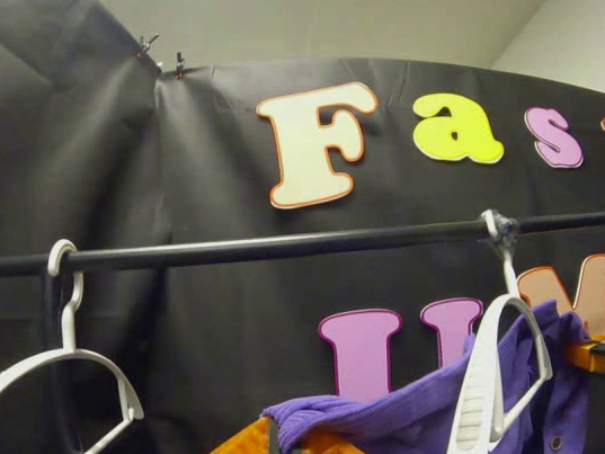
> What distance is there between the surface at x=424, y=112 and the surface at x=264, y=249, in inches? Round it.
Straight line: 28 inches.
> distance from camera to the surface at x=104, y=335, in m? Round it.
Roughly 0.42 meters.
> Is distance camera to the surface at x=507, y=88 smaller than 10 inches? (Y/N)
N
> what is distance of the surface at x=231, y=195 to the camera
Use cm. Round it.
Estimated at 69 centimeters.
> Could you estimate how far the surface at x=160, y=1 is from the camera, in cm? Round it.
About 140 centimeters from the camera.
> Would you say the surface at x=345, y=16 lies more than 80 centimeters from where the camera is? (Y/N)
Y
